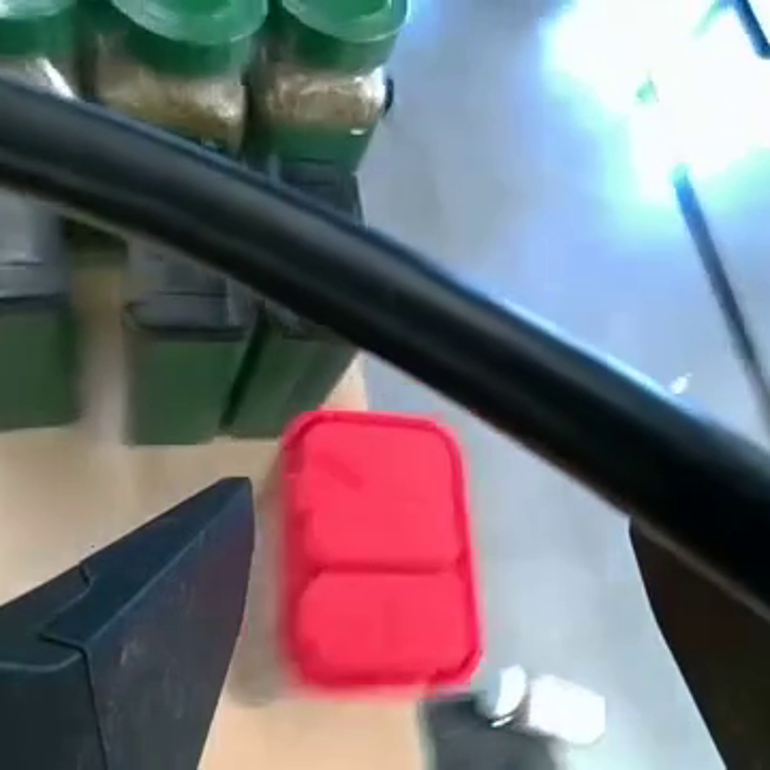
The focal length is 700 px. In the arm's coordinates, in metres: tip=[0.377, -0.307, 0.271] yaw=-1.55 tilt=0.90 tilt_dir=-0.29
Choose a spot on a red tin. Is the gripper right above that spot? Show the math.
Red tin: pixel (379, 555)
Going straight down, the gripper lands at: (348, 566)
Gap right in the picture ≈ 0.006 m
Gap up in the picture ≈ 0.003 m
Picture right, in the arm's axes = (cos(yaw), sin(yaw)) = (cos(-1.55), sin(-1.55)) = (0.021, -1.000)
Picture up, in the arm's axes = (-sin(yaw), cos(yaw)) = (1.000, 0.021)
Move = gap right × picture right + gap up × picture up = 0.006 × (0.021, -1.000) + 0.003 × (1.000, 0.021) = (0.003, -0.006) m
New position = tip + move = (0.377, -0.307) + (0.003, -0.006) = (0.380, -0.313) m
Length of the move = √(0.003² + (-0.006)²) = 0.007 m
Lined up (within 0.02 m)? 0.007 < 0.02, so yes
